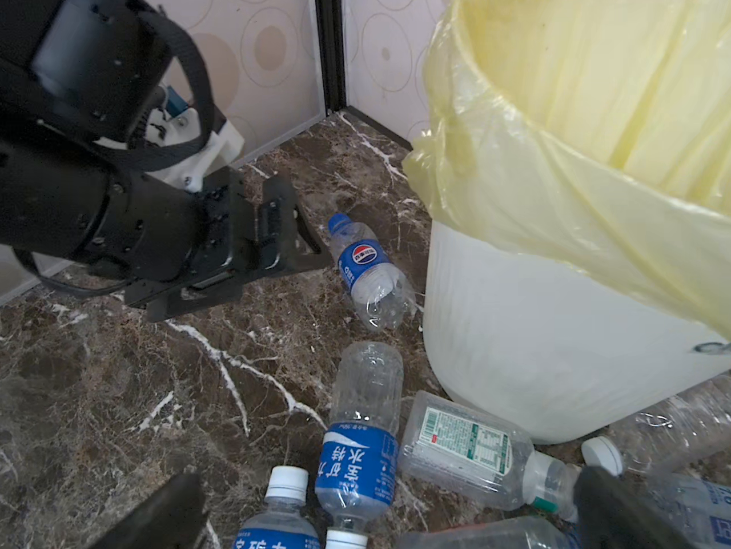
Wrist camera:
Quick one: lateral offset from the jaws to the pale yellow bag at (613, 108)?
Right: 0.204 m.

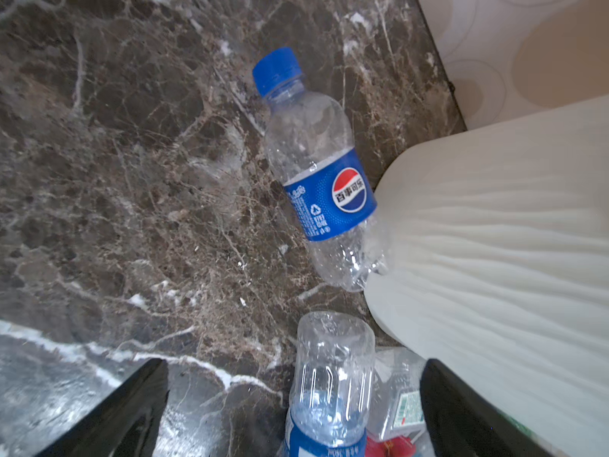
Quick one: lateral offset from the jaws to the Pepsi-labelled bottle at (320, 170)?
Right: 0.019 m.

